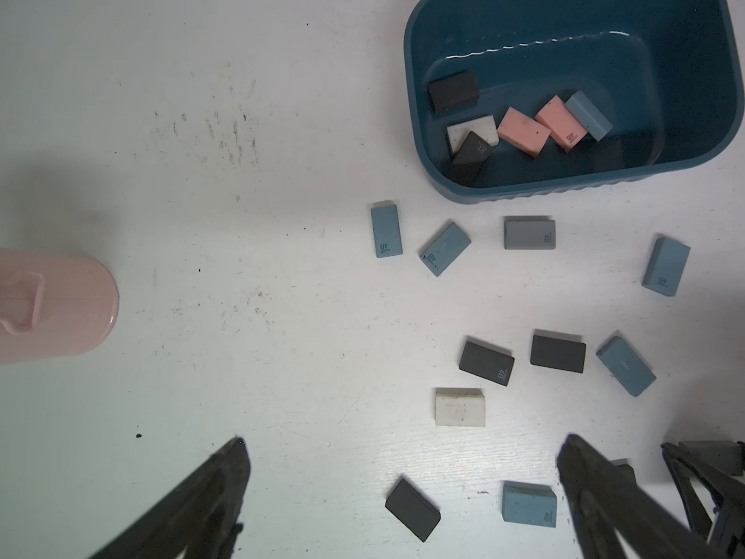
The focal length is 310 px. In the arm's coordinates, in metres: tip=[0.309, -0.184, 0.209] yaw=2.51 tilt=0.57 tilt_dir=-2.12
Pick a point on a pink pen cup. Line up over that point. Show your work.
Pink pen cup: pixel (39, 301)
Spot straight below the gripper: (416, 356)
Gap right in the picture ≈ -0.290 m
Gap up in the picture ≈ 0.046 m
Picture right, in the arm's axes = (cos(yaw), sin(yaw)) = (cos(2.51), sin(2.51)) = (-0.807, 0.590)
Picture up, in the arm's axes = (-sin(yaw), cos(yaw)) = (-0.590, -0.807)
Move = gap right × picture right + gap up × picture up = -0.290 × (-0.807, 0.590) + 0.046 × (-0.590, -0.807) = (0.207, -0.208) m
Goal = tip + move = (0.309, -0.184) + (0.207, -0.208) = (0.516, -0.392) m
Distance to move = √(0.207² + (-0.208)²) = 0.293 m
Lined up to begin with (within 0.02 m)? 0.293 ≥ 0.02, so no
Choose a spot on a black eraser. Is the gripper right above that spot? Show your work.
Black eraser: pixel (452, 92)
Spot straight below the gripper: (416, 356)
Gap right in the picture ≈ 0.036 m
Gap up in the picture ≈ 0.231 m
Picture right, in the arm's axes = (cos(yaw), sin(yaw)) = (cos(2.51), sin(2.51)) = (-0.807, 0.590)
Picture up, in the arm's axes = (-sin(yaw), cos(yaw)) = (-0.590, -0.807)
Move = gap right × picture right + gap up × picture up = 0.036 × (-0.807, 0.590) + 0.231 × (-0.590, -0.807) = (-0.165, -0.165) m
Goal = tip + move = (0.309, -0.184) + (-0.165, -0.165) = (0.144, -0.349) m
Distance to move = √((-0.165)² + (-0.165)²) = 0.233 m
Lined up (within 0.02 m)? 0.233 ≥ 0.02, so no
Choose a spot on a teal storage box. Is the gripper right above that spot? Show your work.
Teal storage box: pixel (648, 55)
Spot straight below the gripper: (416, 356)
Gap right in the picture ≈ 0.218 m
Gap up in the picture ≈ 0.261 m
Picture right, in the arm's axes = (cos(yaw), sin(yaw)) = (cos(2.51), sin(2.51)) = (-0.807, 0.590)
Picture up, in the arm's axes = (-sin(yaw), cos(yaw)) = (-0.590, -0.807)
Move = gap right × picture right + gap up × picture up = 0.218 × (-0.807, 0.590) + 0.261 × (-0.590, -0.807) = (-0.330, -0.082) m
Goal = tip + move = (0.309, -0.184) + (-0.330, -0.082) = (-0.021, -0.266) m
Distance to move = √((-0.330)² + (-0.082)²) = 0.340 m
Lined up (within 0.02 m)? 0.340 ≥ 0.02, so no
